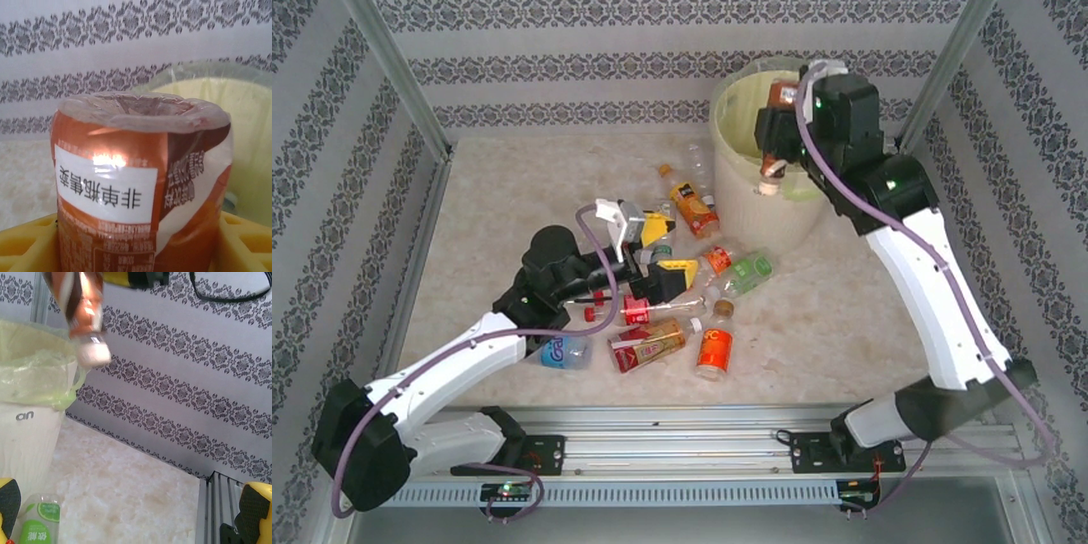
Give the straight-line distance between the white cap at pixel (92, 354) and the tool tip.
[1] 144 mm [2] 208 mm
[1] 144 mm
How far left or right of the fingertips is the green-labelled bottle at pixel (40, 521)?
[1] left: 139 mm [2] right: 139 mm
[1] left: 139 mm
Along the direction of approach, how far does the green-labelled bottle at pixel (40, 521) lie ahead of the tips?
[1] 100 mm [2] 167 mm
[2] 167 mm
